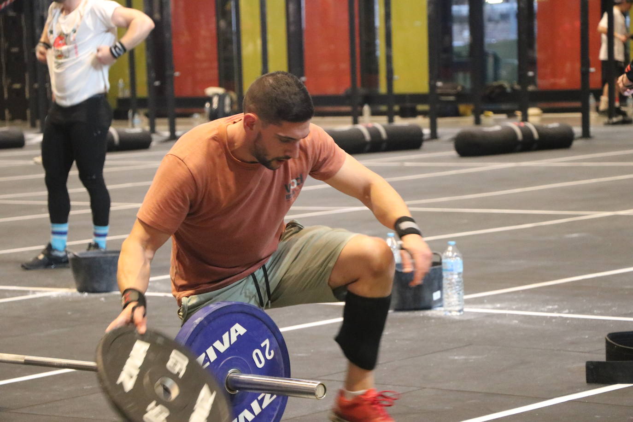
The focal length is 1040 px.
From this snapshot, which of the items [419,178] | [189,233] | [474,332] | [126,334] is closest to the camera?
[126,334]

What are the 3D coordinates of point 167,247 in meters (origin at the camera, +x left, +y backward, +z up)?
(1.03, -7.23, -0.25)

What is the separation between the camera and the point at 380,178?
11.2ft

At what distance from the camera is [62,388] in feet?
12.8

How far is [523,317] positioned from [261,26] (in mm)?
12739

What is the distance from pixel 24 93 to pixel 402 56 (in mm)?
8562

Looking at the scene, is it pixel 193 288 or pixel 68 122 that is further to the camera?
pixel 68 122

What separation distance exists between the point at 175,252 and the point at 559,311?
2.16 meters

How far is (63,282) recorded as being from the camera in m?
6.00

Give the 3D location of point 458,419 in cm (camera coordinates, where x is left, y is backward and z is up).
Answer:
(-45, -332, -66)

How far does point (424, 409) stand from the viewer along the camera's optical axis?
3449 millimetres

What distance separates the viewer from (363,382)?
3229mm

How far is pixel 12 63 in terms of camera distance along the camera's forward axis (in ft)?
74.6

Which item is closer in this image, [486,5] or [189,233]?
[189,233]

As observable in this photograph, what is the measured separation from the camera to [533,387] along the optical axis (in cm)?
366

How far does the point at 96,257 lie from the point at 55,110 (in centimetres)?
107

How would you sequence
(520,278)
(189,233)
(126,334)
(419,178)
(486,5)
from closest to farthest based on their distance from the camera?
(126,334)
(189,233)
(520,278)
(419,178)
(486,5)

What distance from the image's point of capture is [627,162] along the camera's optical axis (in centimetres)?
1122

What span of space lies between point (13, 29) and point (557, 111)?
11527 mm

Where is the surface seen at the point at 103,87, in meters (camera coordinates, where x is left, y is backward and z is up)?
(1.28, -6.31, 0.74)

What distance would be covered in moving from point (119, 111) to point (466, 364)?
1993cm

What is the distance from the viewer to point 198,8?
72.5 feet

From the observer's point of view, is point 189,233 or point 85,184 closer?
point 189,233
